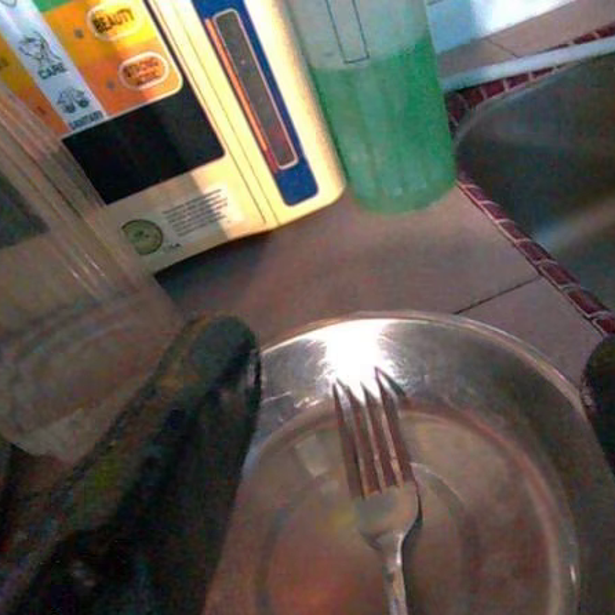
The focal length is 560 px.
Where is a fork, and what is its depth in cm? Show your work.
Pixel: (384, 490)
Opposite edges: (358, 523), (418, 510)
Apparent span = √((418 - 358)² + (523 - 510)²) = 61 px
Actual span ≈ 2.2 cm
Distance = focal length × actual span / apparent span = 560 × 2.2 / 61 = 20.2 cm
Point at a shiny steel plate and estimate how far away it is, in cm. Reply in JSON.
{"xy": [524, 571], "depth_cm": 17.0}
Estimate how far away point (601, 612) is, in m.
0.145
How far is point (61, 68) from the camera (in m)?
0.218
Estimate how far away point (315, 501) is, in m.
0.206
